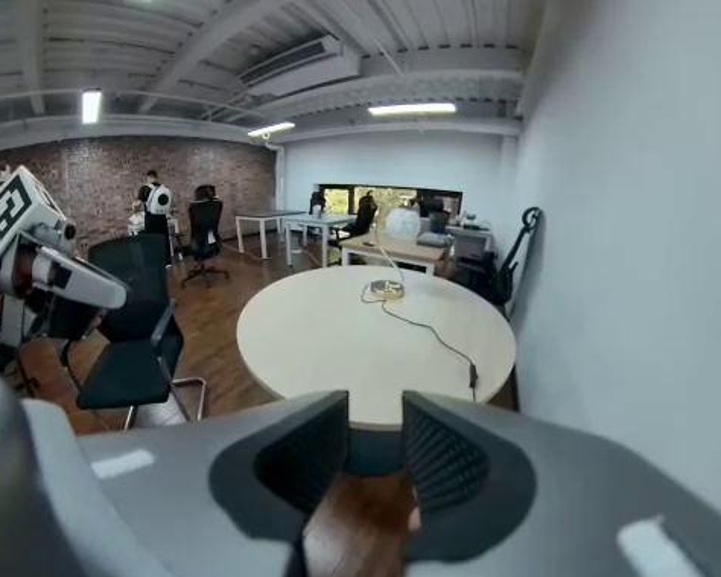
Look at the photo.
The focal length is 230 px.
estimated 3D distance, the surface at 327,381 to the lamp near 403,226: 0.5m.
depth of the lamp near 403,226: 0.8m.
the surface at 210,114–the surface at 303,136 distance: 1.8m.
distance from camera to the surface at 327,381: 0.5m.
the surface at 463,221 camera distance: 3.0m.
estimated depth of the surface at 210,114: 2.9m.
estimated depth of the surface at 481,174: 3.2m.
